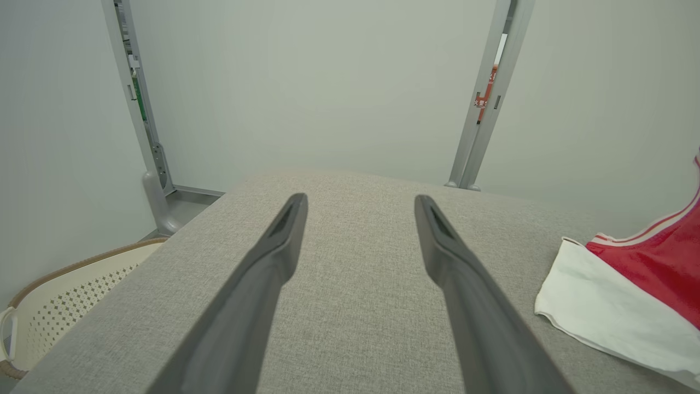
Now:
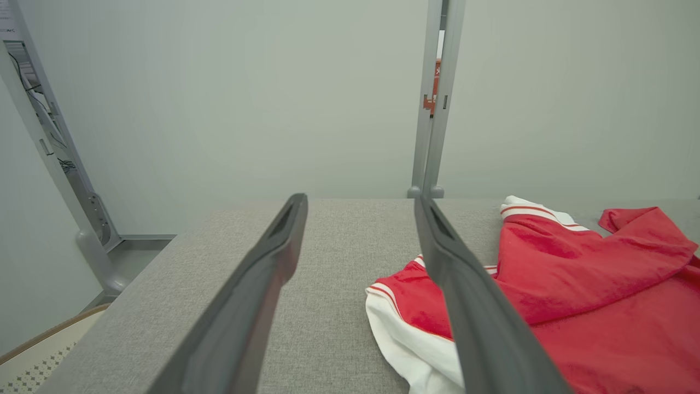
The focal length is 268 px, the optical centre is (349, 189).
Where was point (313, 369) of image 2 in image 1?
[356, 296]
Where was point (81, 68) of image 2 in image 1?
[167, 29]
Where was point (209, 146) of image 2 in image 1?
[266, 115]
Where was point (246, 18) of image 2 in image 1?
[320, 0]
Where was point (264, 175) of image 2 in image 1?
[310, 150]
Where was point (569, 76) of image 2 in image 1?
[629, 94]
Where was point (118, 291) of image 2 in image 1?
[169, 231]
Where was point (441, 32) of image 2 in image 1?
[503, 35]
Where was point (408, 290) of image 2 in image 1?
hidden
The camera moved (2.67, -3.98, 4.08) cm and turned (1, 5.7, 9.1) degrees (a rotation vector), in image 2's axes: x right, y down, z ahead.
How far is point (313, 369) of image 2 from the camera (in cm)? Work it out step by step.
Match in image 1: (356, 296)
Lens distortion: small
Without the rotation = (356, 296) rotated by (-1, -5.7, -9.1) degrees = (347, 301)
Parallax in y = 301 - 369 = -68 px
Pixels from centre = 301 - 189 = 112 px
Depth = (focal length · move down - pixels from centre · move ahead) / parallax = (268 · (-3.98) - 112 · 4.08) / (-68) = (-1066.64 - 456.96) / (-68) = -1523.6 / (-68) = 22.4 cm
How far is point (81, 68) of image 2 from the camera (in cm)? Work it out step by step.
Match in image 1: (167, 29)
Lens distortion: too large to triangulate
Depth ≈ 62.9 cm
